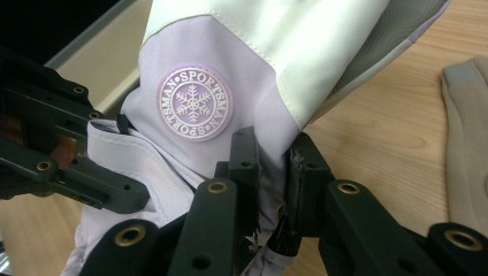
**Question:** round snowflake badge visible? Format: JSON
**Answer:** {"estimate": true}

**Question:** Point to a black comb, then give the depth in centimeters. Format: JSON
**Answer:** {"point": null, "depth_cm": null}

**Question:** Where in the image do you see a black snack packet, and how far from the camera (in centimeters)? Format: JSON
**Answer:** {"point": null, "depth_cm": null}

